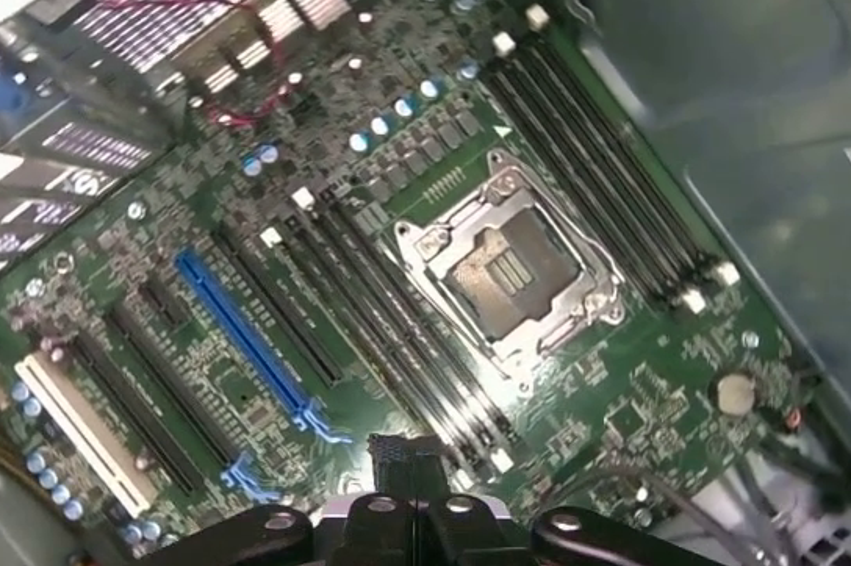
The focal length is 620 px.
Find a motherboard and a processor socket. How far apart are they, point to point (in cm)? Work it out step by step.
Motherboard: at (446, 249), depth ≈ 28.6 cm
Processor socket: at (506, 265), depth ≈ 29.3 cm
Gap in the image plane ≈ 3.0 cm
Depth gap = 29.3 - 28.6 = 0.7 cm
Distance = √(gap in the image plane² + depth gap²) = √(3.0² + 0.7²) = 3.1 cm
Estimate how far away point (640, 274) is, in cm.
29.3
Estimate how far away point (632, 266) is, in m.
0.293
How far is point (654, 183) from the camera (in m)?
0.295
